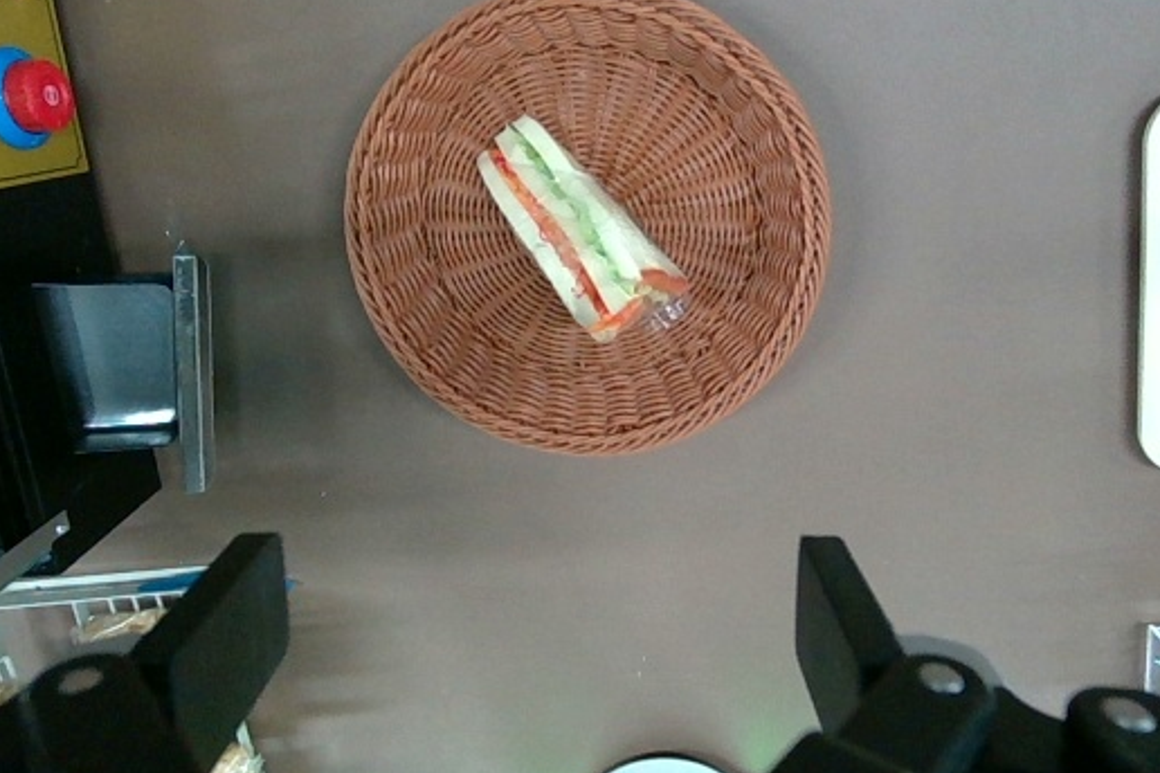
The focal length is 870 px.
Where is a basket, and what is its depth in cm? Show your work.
Location: (745, 326)
Edges: (345, 216), (828, 216)
Size in the image = 828 - 345 = 483 px
True size ≈ 28.9 cm
Distance from the camera = focal length · true size / size in the image = 870 · 28.9 / 483 = 52.1 cm
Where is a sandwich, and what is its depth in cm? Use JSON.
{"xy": [574, 228], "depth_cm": 48.3}
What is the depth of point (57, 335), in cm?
52.5
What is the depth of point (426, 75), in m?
0.508
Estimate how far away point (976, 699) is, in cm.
10.0
